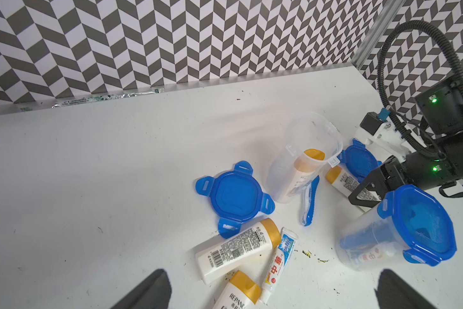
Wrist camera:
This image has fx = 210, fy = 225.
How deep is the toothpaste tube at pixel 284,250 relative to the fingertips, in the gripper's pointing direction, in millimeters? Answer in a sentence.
The fingertips would come level with the toothpaste tube at pixel 284,250 after a forward move of 166 mm.

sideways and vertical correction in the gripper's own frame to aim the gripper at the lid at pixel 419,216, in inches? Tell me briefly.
Shift 7.5 in right and 3.7 in down.

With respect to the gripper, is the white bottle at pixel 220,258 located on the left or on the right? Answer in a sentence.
With the gripper as reference, the white bottle at pixel 220,258 sits to the left.

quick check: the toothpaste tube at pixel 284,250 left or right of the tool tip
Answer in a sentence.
The toothpaste tube at pixel 284,250 lies to the gripper's right.

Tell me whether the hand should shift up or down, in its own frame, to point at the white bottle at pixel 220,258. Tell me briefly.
It's down in the gripper's frame.

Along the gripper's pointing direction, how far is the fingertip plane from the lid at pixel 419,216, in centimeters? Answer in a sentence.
The axial distance from the jaws to the lid at pixel 419,216 is 13.9 cm.

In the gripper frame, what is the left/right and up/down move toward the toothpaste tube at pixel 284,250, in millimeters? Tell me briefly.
The gripper should go 31 mm right and 182 mm down.

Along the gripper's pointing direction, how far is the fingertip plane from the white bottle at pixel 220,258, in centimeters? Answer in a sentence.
Moving straight along its axis, the tool tip reaches the level of the white bottle at pixel 220,258 after 12.8 cm.

